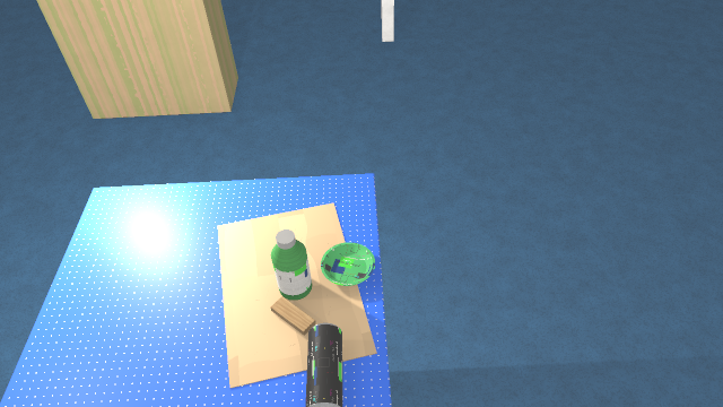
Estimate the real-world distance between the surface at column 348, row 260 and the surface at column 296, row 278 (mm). 125
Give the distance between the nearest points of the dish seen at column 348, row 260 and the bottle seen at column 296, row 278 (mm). 21
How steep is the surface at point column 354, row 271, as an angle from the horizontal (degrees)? 0
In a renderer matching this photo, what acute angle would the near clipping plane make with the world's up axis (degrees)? 46
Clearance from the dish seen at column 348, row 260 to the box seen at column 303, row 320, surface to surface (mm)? 71
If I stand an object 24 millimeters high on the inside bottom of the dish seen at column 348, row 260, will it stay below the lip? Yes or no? No.
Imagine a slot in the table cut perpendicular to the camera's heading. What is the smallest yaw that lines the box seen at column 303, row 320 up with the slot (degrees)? 39
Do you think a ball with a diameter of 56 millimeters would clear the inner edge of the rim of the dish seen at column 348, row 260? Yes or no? Yes.
